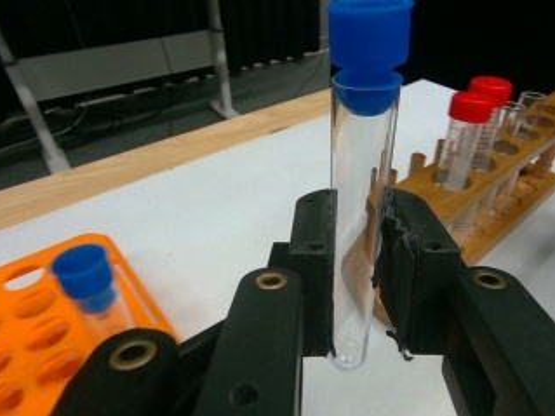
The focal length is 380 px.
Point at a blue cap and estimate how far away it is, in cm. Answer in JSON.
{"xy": [79, 267], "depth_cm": 11.8}
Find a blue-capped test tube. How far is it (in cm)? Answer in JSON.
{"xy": [369, 23], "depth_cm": 5.3}
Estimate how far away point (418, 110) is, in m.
0.489
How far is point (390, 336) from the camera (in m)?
0.230
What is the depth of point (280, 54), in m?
2.406
